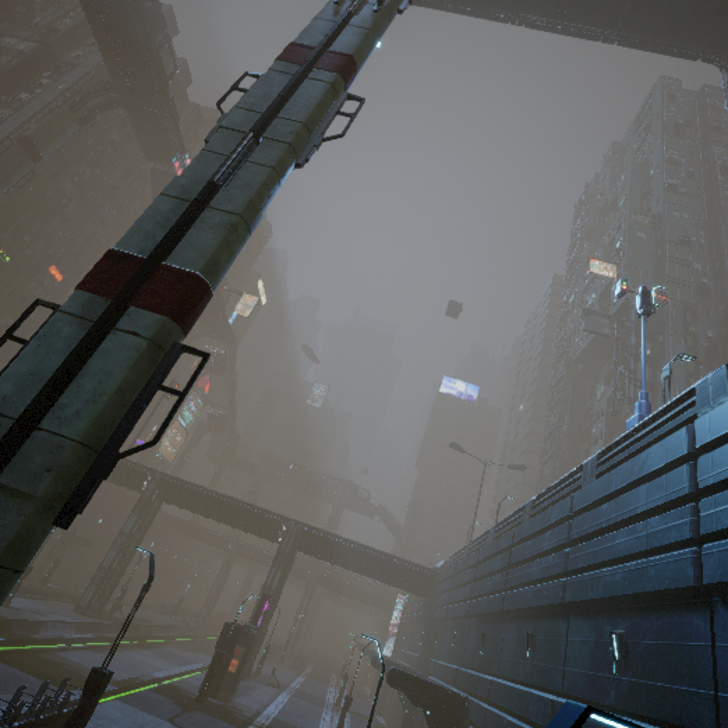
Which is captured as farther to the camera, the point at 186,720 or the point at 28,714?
the point at 186,720

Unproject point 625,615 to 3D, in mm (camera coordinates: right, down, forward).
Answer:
(6256, 6029, 10585)

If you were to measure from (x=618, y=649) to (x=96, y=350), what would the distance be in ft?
42.0

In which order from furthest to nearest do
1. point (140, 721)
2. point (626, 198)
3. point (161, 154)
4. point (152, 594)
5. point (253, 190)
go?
point (152, 594) > point (626, 198) > point (161, 154) > point (140, 721) > point (253, 190)

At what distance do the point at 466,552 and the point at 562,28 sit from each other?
35.4 m

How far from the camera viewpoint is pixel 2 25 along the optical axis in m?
51.3

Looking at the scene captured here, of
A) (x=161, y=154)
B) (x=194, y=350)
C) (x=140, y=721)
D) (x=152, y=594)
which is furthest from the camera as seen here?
(x=152, y=594)

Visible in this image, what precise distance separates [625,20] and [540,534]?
3075cm

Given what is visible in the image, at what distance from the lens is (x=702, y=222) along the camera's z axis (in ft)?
172

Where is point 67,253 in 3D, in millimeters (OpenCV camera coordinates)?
(-34309, -12806, 51866)

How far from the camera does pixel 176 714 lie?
20.3 meters

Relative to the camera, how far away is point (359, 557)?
38.4m

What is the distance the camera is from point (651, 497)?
35.0ft

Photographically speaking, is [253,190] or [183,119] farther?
[183,119]

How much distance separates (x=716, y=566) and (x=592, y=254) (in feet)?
246

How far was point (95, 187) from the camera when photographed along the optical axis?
5485cm

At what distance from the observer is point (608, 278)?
52.3m

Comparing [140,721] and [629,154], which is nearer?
[140,721]

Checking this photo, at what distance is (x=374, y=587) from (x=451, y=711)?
52.4 m

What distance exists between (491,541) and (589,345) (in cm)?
3565

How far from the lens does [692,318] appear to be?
42829 millimetres

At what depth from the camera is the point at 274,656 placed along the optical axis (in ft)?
189

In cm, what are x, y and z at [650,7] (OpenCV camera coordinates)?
(1691, -2102, 2669)
